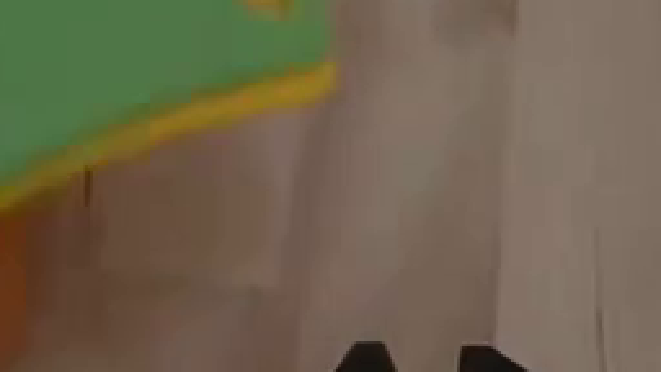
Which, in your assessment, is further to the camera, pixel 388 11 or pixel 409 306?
pixel 388 11

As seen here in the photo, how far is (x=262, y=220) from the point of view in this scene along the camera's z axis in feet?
0.640

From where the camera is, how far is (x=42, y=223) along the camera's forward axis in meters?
0.189

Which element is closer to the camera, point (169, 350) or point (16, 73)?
point (16, 73)

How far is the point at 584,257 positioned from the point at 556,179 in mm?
21

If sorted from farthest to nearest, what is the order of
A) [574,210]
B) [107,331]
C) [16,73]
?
[574,210], [107,331], [16,73]

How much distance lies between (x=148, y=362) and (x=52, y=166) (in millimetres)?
69

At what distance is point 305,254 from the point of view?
0.194 metres

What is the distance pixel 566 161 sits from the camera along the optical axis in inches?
8.25

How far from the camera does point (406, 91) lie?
0.210 metres

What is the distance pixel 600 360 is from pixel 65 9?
0.139 m

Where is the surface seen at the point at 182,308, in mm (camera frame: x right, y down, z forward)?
(-33, 27, 186)

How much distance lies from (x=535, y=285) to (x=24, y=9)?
0.417 ft

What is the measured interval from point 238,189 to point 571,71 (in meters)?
0.092

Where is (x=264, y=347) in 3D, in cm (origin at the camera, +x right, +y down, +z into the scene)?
(-1.5, 3.6, 18.6)

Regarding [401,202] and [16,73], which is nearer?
[16,73]

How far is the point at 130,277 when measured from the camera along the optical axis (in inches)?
7.36

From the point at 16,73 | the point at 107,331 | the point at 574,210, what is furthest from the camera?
the point at 574,210

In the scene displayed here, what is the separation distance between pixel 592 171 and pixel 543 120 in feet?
0.059

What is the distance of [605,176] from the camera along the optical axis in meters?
0.210

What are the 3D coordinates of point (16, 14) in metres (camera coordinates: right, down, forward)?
(-0.048, -0.026, 0.132)

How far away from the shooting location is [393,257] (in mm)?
196

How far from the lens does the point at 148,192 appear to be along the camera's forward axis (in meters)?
0.194
